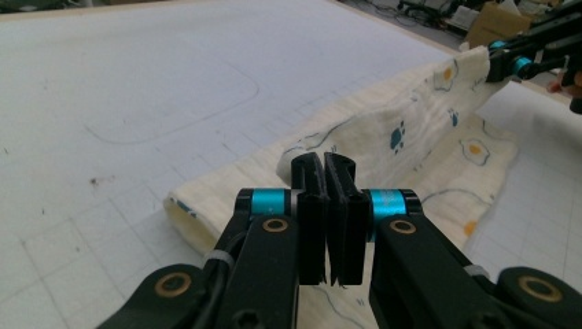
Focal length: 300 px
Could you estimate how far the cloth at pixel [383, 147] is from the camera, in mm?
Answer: about 184 mm
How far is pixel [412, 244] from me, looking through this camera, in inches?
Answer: about 2.5 in
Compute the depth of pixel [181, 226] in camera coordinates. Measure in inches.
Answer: about 6.1 in
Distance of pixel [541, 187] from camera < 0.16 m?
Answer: no
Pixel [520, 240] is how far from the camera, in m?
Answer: about 0.198 m
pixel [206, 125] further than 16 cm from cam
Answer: yes
